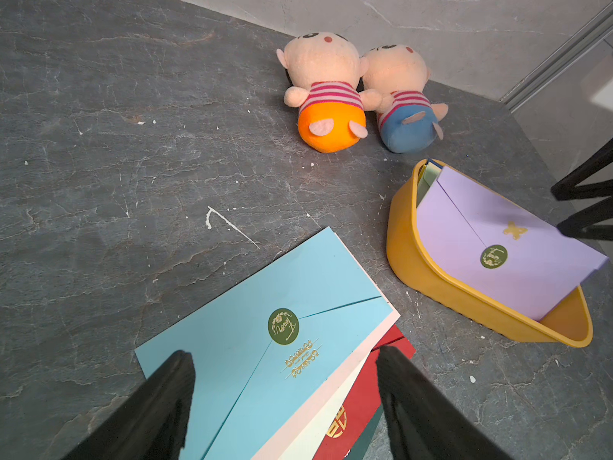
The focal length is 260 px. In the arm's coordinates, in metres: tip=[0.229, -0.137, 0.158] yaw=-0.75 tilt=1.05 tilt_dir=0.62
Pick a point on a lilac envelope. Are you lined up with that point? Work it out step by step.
Lilac envelope: at (527, 273)
Where the gripper would land if lowered vertically: (229, 379)
Error right in the picture ≈ 0.340 m
Error up in the picture ≈ 0.102 m
Picture right, in the arm's axes = (cos(yaw), sin(yaw)) = (cos(-0.75), sin(-0.75)) = (0.732, -0.682)
Picture up, in the arm's axes = (-sin(yaw), cos(yaw)) = (0.682, 0.732)
Move = error right * picture right + error up * picture up = 0.340 * (0.732, -0.682) + 0.102 * (0.682, 0.732) = (0.318, -0.157) m
Target = tip + move = (0.229, -0.137) + (0.318, -0.157) = (0.547, -0.294) m
Length of the move = sqrt(0.318^2 + (-0.157)^2) = 0.355 m
Lined up (within 0.02 m)? 0.355 >= 0.02, so no
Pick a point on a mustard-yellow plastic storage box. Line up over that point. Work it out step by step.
Mustard-yellow plastic storage box: at (566, 326)
Where the gripper would land if lowered vertically: (229, 379)
Error right in the picture ≈ 0.372 m
Error up in the picture ≈ 0.047 m
Picture right, in the arm's axes = (cos(yaw), sin(yaw)) = (cos(-0.75), sin(-0.75)) = (0.732, -0.682)
Picture up, in the arm's axes = (-sin(yaw), cos(yaw)) = (0.682, 0.732)
Move = error right * picture right + error up * picture up = 0.372 * (0.732, -0.682) + 0.047 * (0.682, 0.732) = (0.304, -0.219) m
Target = tip + move = (0.229, -0.137) + (0.304, -0.219) = (0.533, -0.356) m
Length of the move = sqrt(0.304^2 + (-0.219)^2) = 0.375 m
Already lined up (within 0.02 m)? 0.375 >= 0.02, so no
